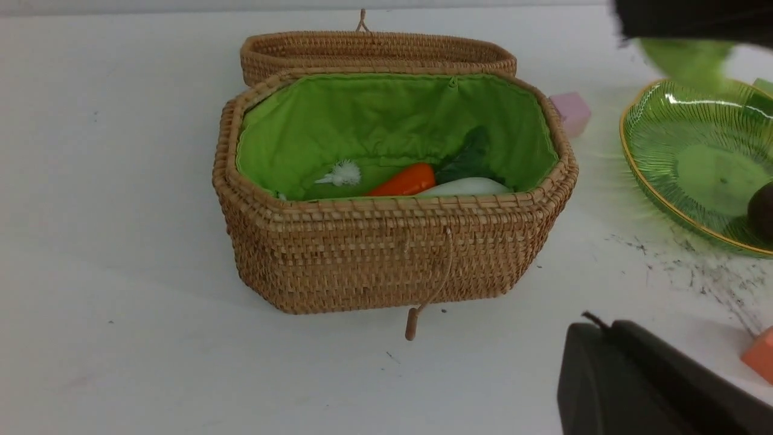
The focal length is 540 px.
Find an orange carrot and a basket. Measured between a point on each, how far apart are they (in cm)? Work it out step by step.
Orange carrot: pixel (404, 180), depth ≈ 48.7 cm
Basket: pixel (392, 254), depth ≈ 37.2 cm
Gap in the image plane ≈ 6.0 cm
Depth gap = 48.7 - 37.2 = 11.5 cm
Total distance = √(gap in the image plane² + depth gap²) = √(6.0² + 11.5²) = 13.0 cm
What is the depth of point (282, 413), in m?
0.398
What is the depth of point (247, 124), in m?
0.412
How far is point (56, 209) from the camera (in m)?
0.487
